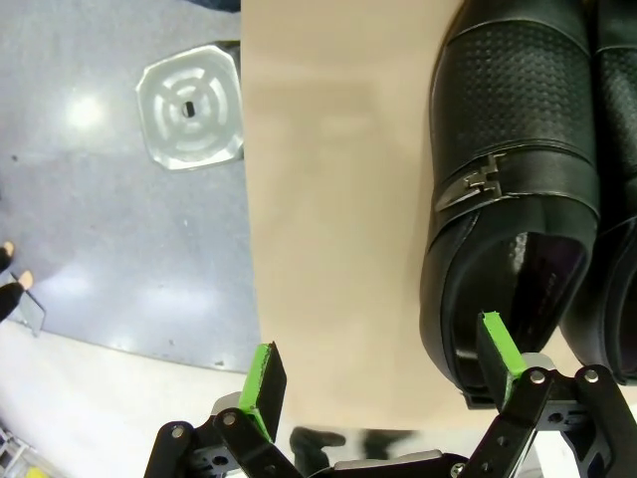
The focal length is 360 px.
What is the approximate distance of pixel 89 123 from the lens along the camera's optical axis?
115.4cm

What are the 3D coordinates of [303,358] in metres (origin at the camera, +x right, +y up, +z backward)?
(-0.014, -0.097, -0.296)

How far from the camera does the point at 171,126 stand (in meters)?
0.727

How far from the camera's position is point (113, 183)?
1243mm

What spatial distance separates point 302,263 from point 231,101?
1.888 ft

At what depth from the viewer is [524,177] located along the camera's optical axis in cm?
13.4

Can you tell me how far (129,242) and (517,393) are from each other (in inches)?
59.53

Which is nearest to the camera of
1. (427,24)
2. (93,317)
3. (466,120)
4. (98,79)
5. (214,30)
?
(466,120)

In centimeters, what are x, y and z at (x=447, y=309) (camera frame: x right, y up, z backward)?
(6.4, -3.2, -17.1)

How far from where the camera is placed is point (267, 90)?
0.213 meters

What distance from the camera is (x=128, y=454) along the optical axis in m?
2.099

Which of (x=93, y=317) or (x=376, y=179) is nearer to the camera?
(x=376, y=179)

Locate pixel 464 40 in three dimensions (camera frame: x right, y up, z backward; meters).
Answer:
(0.078, 0.109, -0.161)

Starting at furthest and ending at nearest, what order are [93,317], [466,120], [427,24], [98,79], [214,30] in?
[93,317] > [98,79] > [214,30] > [427,24] > [466,120]

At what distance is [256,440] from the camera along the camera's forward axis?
8.3 cm

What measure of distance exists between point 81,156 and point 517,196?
5.064 feet

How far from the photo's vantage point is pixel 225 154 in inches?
29.73

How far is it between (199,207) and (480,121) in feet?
3.916

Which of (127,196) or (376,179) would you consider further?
(127,196)

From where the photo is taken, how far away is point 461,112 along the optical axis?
0.540 ft

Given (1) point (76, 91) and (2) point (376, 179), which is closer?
(2) point (376, 179)

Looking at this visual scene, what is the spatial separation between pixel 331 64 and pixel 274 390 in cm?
18.4

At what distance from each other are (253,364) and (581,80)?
20.5cm
